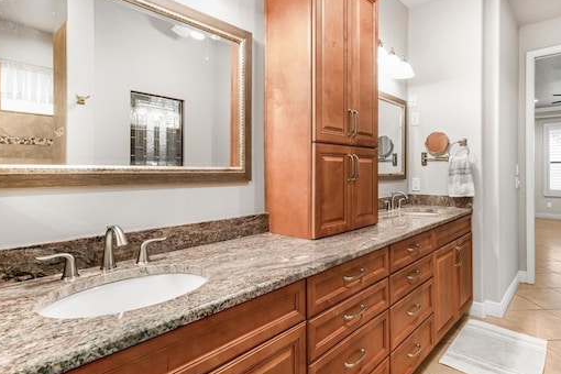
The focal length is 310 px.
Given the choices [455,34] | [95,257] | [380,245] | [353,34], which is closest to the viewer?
[95,257]

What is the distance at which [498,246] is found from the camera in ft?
8.25

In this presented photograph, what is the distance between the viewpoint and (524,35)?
10.5 feet

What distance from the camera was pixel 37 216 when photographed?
1097mm

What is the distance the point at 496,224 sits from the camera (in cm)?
251

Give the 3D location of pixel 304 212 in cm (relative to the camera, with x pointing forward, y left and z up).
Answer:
(157, -13, -13)

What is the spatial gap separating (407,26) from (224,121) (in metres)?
2.43

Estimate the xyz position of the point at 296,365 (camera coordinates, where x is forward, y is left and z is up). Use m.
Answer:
(1.08, -0.06, -0.61)

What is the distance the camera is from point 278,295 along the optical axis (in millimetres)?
1021

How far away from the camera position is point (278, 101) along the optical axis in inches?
65.8

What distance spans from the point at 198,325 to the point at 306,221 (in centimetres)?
84

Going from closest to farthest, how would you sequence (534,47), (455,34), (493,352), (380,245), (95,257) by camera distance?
(95,257) < (380,245) < (493,352) < (455,34) < (534,47)

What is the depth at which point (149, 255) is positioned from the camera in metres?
1.30

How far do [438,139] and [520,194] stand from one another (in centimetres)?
144

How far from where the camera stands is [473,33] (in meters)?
2.52

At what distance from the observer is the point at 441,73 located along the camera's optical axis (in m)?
2.74

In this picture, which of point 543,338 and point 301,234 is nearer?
point 301,234

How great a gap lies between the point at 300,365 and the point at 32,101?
1.26m

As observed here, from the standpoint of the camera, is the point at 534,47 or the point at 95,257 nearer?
the point at 95,257

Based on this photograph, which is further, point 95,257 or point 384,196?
point 384,196

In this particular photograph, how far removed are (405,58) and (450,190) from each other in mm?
1268

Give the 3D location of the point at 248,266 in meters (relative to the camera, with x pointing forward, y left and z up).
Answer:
(1.13, 0.11, -0.28)

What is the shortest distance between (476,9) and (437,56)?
465 mm
